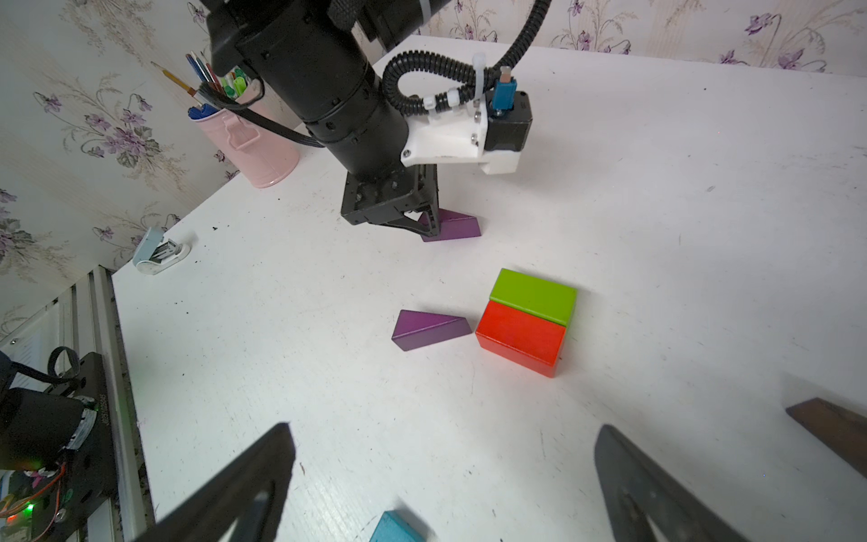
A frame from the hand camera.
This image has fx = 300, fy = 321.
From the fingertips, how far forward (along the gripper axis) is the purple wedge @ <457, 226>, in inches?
9 inches.
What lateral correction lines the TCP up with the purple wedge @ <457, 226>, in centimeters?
Right: 2 centimeters.
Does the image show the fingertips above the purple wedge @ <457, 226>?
No.
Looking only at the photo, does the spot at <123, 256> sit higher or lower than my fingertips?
Higher.
